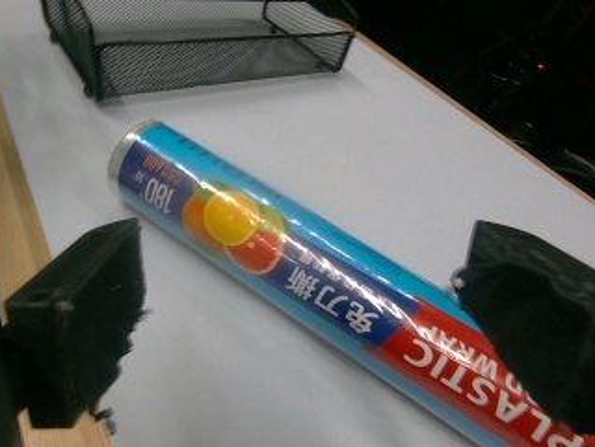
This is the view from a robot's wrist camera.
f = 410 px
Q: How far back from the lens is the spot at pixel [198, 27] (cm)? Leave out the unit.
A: 53.8
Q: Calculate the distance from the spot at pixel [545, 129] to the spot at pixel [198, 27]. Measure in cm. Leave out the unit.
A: 190.3
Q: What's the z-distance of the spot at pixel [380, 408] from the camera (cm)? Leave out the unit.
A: 23.0
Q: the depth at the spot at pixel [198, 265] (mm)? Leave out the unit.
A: 263
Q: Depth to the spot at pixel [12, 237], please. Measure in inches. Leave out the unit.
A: 9.6
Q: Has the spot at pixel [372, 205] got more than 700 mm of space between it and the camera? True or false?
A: false
